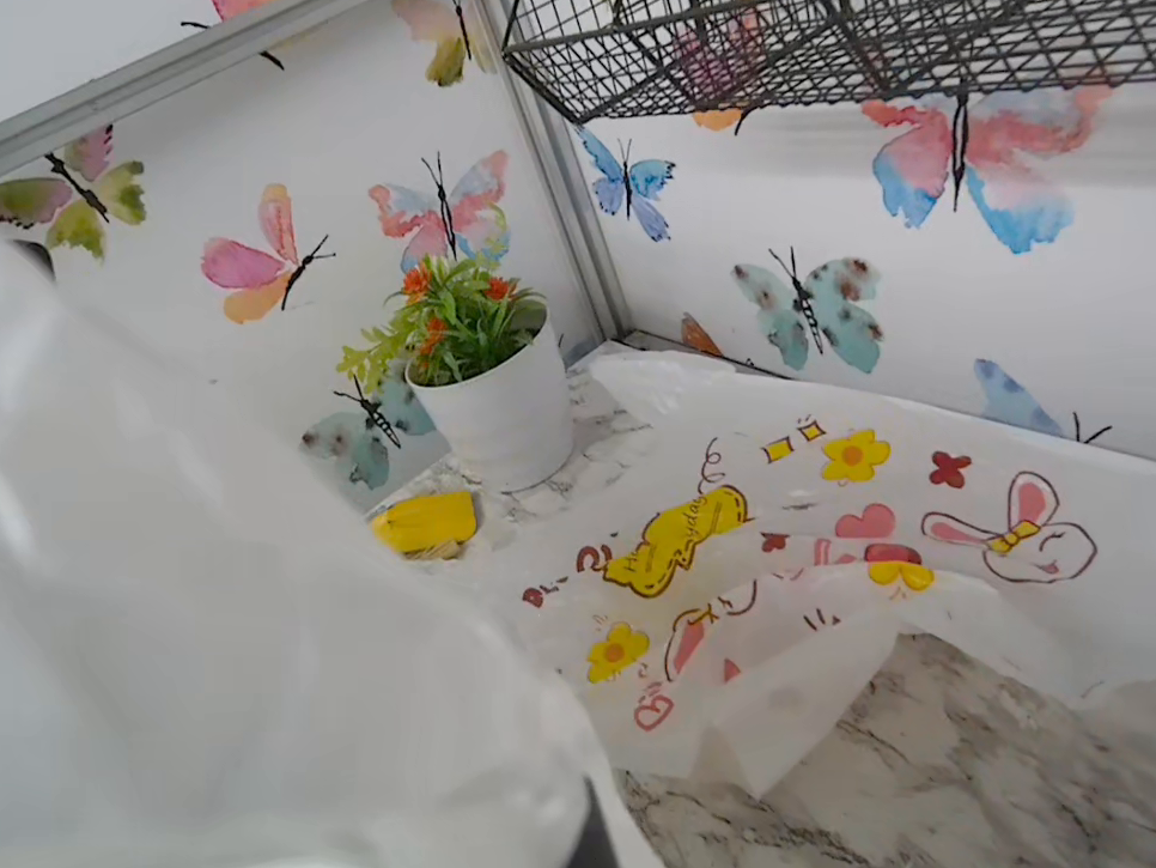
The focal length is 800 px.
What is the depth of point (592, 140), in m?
0.765
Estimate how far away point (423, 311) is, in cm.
60.9
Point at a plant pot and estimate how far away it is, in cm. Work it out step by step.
Pixel: (506, 419)
Edge pixels: (450, 443), (566, 389)
Span in pixels = √((566 − 450)² + (443 − 389)²) = 128 px
Real span ≈ 10.3 cm
Depth = focal length × real span ÷ span in pixels = 800 × 10.3 ÷ 128 = 64.4 cm
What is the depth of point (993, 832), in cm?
33.6
